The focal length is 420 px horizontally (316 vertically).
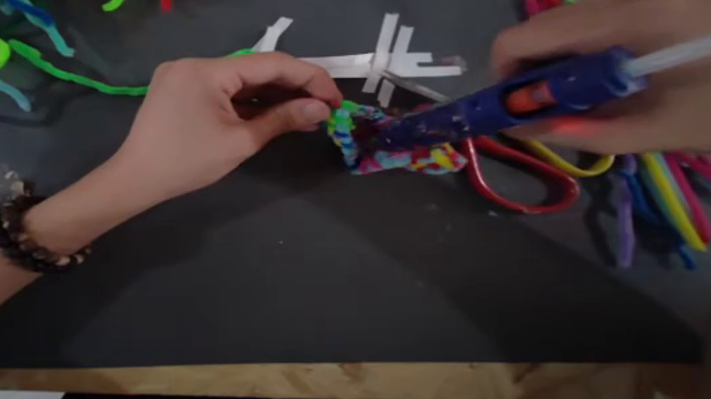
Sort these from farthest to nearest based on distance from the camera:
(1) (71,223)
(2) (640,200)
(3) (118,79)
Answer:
(2) (640,200), (3) (118,79), (1) (71,223)

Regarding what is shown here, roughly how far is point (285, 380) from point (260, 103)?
0.24m

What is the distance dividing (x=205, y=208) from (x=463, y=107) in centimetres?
16.2

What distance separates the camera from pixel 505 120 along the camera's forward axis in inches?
7.38

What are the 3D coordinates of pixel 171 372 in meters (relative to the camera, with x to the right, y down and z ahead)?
(-0.118, 0.149, 0.265)

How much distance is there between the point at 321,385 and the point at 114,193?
8.60 inches

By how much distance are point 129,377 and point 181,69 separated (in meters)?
0.26

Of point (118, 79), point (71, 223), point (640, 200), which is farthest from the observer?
point (640, 200)

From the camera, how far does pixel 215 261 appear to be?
26.6 centimetres

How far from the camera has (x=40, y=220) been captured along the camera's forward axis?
18.2 centimetres

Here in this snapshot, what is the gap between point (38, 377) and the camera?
9.56 inches

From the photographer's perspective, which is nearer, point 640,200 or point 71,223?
point 71,223

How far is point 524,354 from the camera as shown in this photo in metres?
0.34

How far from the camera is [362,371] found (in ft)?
1.00

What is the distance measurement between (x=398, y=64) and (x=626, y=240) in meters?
0.21

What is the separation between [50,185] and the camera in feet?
0.76

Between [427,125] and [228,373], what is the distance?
0.776 feet

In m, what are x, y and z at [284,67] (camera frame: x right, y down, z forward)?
(-0.035, -0.089, 0.211)

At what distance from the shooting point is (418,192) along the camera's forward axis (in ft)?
0.98

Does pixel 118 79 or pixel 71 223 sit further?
pixel 118 79

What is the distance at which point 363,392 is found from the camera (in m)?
0.31

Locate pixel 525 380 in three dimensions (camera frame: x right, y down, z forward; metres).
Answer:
(0.104, 0.156, 0.336)
